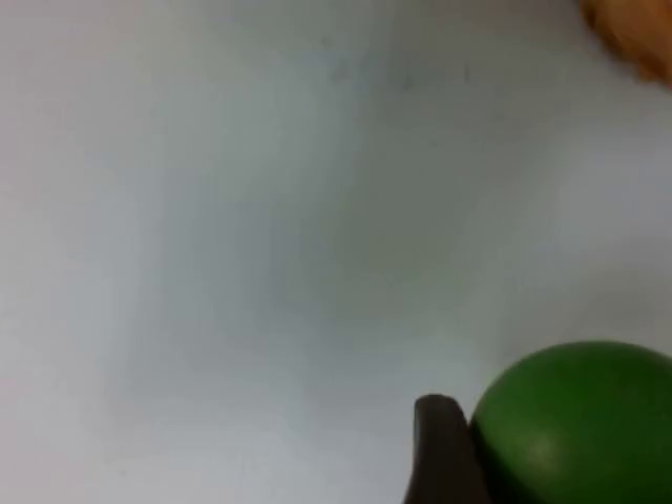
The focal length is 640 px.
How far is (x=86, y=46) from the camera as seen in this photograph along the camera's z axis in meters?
0.150

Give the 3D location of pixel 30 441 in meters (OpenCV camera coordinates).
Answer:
(-0.075, 0.042, 0.159)

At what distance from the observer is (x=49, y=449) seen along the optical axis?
0.160m

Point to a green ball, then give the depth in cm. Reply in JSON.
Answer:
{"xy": [574, 424], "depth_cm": 10.0}

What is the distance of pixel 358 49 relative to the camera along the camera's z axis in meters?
0.155

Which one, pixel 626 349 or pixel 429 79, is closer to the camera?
pixel 626 349

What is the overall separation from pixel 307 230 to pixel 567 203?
6.6cm

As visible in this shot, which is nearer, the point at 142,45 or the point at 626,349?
the point at 626,349

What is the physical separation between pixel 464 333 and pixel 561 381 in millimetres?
58

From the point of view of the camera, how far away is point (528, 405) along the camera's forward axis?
0.108 meters

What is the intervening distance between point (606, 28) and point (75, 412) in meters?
0.160

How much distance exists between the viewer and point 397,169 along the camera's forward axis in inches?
6.25

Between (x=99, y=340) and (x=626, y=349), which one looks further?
(x=99, y=340)

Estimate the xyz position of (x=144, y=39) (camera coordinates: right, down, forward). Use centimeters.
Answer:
(-4.4, -5.4, 15.1)

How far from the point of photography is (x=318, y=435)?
0.165m

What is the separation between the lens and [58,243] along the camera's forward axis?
6.08 inches

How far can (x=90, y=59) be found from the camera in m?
0.150

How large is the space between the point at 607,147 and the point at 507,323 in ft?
0.167
